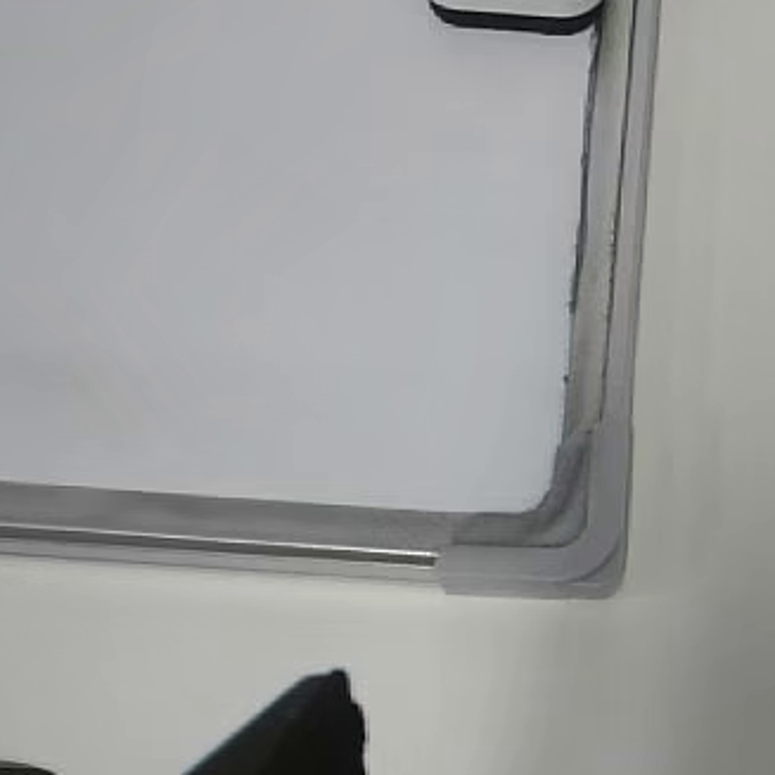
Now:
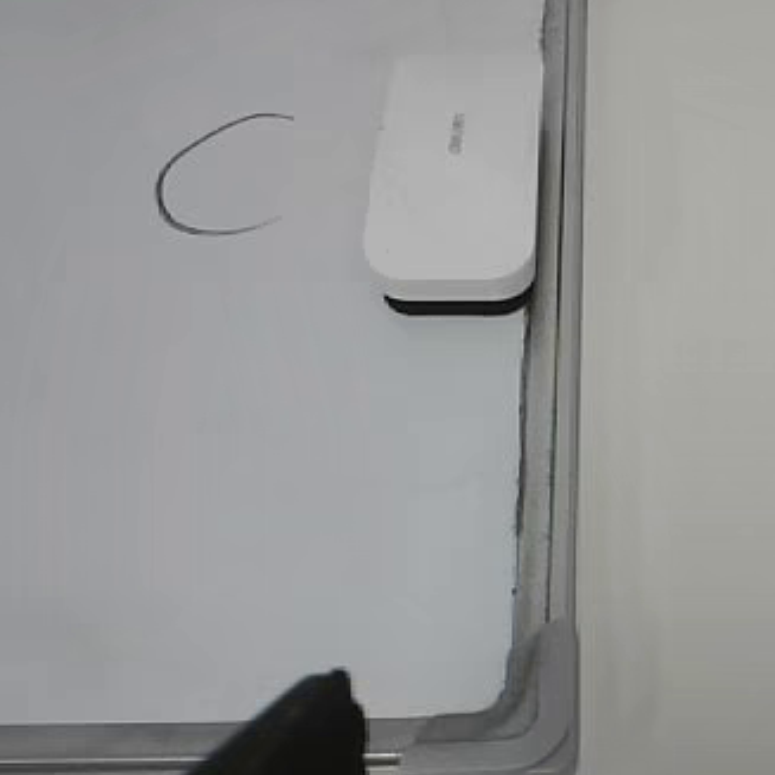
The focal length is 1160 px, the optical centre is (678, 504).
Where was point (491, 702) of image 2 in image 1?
[535, 503]
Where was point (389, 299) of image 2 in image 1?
[436, 7]
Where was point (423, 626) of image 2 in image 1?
[463, 410]
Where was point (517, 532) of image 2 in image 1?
[572, 308]
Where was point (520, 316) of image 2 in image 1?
[586, 38]
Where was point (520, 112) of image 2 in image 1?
out of view
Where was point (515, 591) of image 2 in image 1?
[566, 378]
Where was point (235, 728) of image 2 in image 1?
[259, 507]
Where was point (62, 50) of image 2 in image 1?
out of view
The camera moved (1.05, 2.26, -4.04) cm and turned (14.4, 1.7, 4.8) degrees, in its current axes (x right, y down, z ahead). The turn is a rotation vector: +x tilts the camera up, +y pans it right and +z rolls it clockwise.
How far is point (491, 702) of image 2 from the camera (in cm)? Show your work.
Match in image 1: (535, 503)
Lens distortion: small
Without the rotation = (535, 503) rotated by (-14.4, -1.7, -4.8) degrees = (507, 815)
Shift in y = 815 - 702 = 113 px
Pixels from centre = 815 - 504 = 311 px
Depth = (focal length × move down - pixels from centre × move ahead) / shift = (1160 × 2.26 - 311 × (-4.04)) / 113 = (2621.6 - (-1256.44)) / 113 = 3878.04 / 113 = 34.3 cm
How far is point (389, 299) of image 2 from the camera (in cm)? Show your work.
Match in image 1: (436, 7)
Lens distortion: small
Without the rotation = (436, 7) rotated by (-14.4, -1.7, -4.8) degrees = (391, 344)
Shift in y = 344 - 299 = 45 px
Pixels from centre = 344 - 504 = -160 px
Depth = (focal length × move down - pixels from centre × move ahead) / shift = (1160 × 2.26 - (-160) × (-4.04)) / 45 = (2621.6 - 646.4) / 45 = 1975.2 / 45 = 43.9 cm
